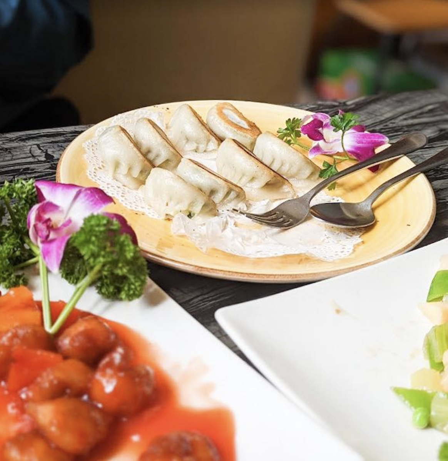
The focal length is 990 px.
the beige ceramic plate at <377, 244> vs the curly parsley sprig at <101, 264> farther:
The beige ceramic plate
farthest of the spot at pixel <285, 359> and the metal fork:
The metal fork
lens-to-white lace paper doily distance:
80 centimeters
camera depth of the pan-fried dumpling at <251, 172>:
84 centimeters
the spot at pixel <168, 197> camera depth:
80 centimeters
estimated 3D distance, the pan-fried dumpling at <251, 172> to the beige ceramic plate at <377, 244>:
13 centimeters
